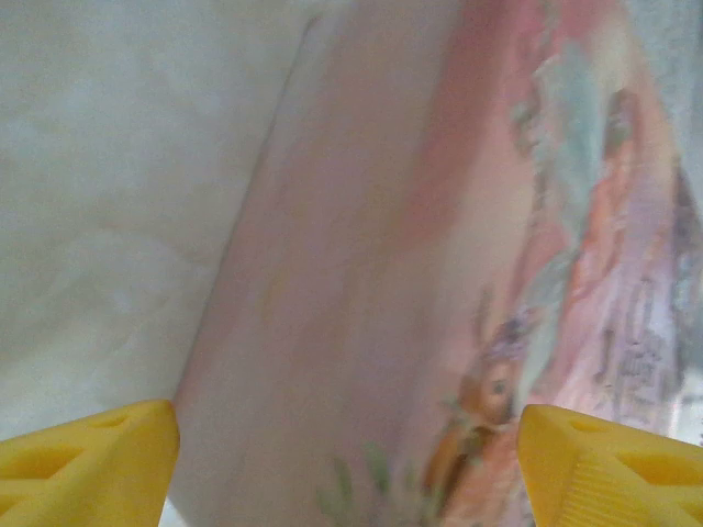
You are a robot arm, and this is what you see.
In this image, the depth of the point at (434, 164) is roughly 8.4 cm.
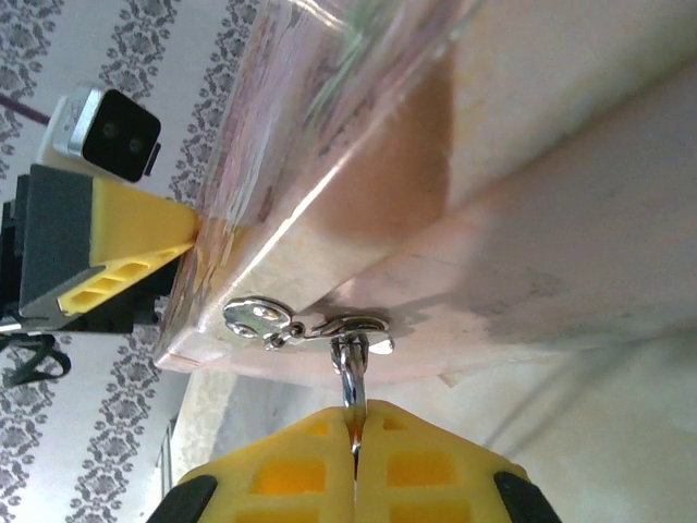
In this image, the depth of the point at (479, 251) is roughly 6.0 cm.
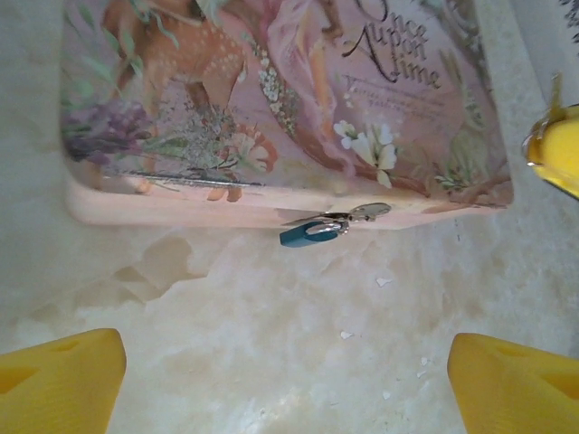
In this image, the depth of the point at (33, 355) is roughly 7.5 cm.
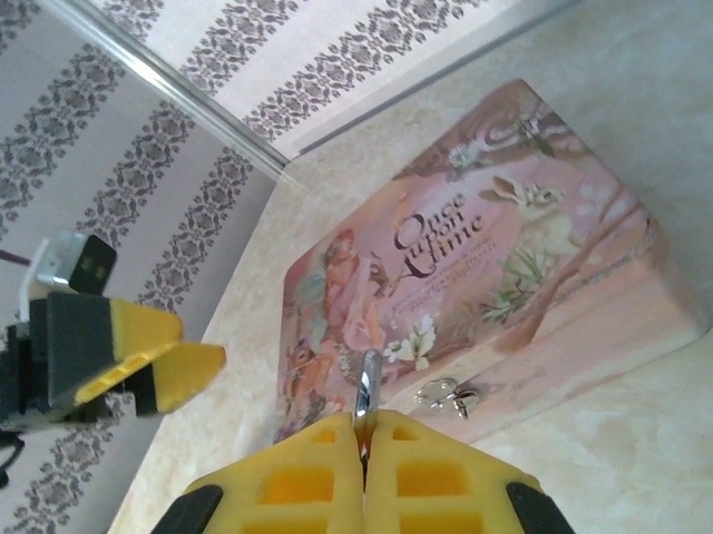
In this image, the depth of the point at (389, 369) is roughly 23.9 cm.
